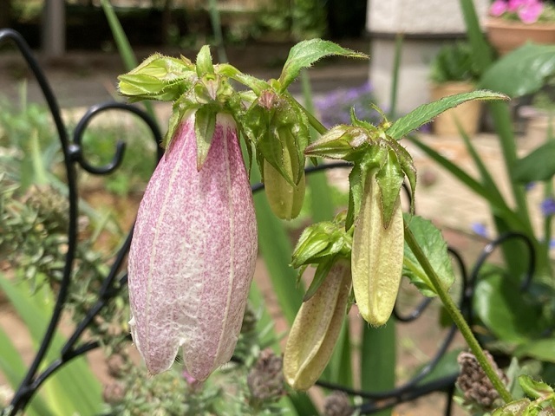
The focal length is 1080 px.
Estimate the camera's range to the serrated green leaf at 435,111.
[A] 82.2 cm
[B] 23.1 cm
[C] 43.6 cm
B
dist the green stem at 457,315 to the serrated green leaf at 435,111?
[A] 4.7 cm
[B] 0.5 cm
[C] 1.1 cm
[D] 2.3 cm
A
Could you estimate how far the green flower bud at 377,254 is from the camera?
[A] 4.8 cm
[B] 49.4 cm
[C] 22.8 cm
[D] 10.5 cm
C
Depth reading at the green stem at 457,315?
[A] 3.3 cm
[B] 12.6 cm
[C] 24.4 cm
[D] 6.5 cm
C
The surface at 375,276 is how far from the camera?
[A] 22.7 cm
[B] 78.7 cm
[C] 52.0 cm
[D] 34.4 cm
A
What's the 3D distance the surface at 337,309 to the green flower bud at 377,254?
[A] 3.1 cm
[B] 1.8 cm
A
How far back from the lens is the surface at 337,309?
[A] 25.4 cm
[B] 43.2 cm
A
